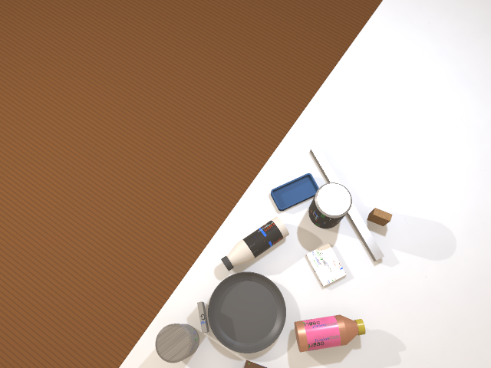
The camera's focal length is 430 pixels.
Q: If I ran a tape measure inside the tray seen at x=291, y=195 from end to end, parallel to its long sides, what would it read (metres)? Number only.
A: 0.095
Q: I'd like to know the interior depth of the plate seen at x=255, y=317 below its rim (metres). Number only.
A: 0.015
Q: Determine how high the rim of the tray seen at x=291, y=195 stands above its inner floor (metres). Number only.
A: 0.011
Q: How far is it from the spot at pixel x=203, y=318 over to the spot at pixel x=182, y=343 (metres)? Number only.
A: 0.095
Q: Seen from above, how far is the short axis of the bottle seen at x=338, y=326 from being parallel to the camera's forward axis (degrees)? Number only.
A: 8
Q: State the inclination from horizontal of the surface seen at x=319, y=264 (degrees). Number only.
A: 0
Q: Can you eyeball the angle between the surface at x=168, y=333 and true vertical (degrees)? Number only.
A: 89
